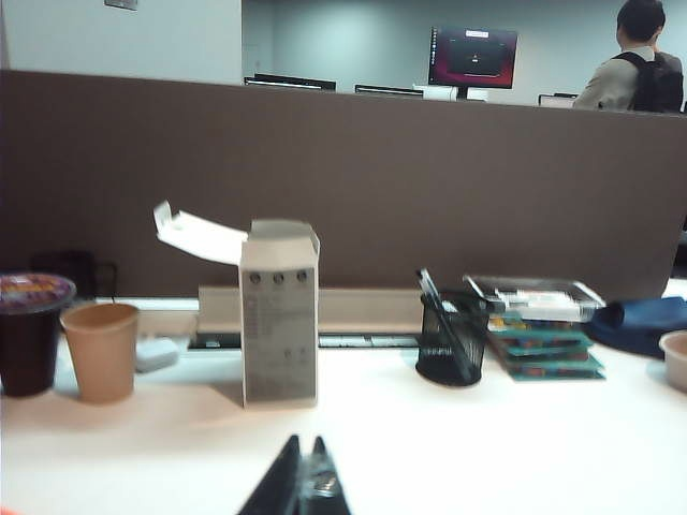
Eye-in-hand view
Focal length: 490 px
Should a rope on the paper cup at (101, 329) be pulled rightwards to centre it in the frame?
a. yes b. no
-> a.
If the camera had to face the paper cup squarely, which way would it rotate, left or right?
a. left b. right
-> a.
